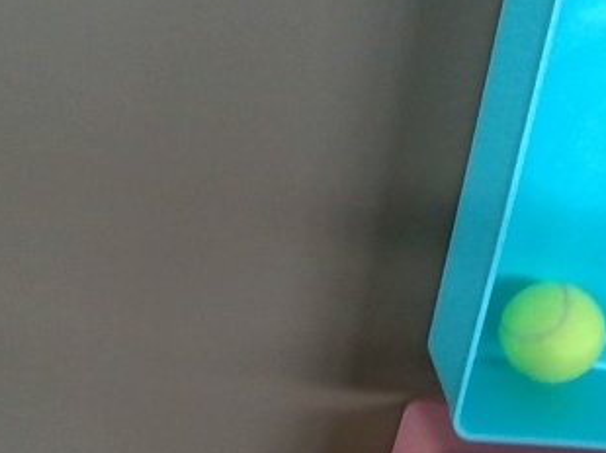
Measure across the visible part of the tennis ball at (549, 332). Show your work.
True size ~ 6.4 cm
Endpoints: (499, 332), (605, 332)
Apparent size = 605 - 499 = 106 px
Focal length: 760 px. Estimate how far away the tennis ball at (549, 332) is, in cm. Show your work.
Depth = focal length * true size / apparent size = 760 * 6.4 / 106 = 45.9 cm
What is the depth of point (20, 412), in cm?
53.3
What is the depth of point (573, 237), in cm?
49.5
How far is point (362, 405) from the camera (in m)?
0.538
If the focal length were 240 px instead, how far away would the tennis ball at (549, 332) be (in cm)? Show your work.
Depth = focal length * true size / apparent size = 240 * 6.4 / 106 = 14.5 cm
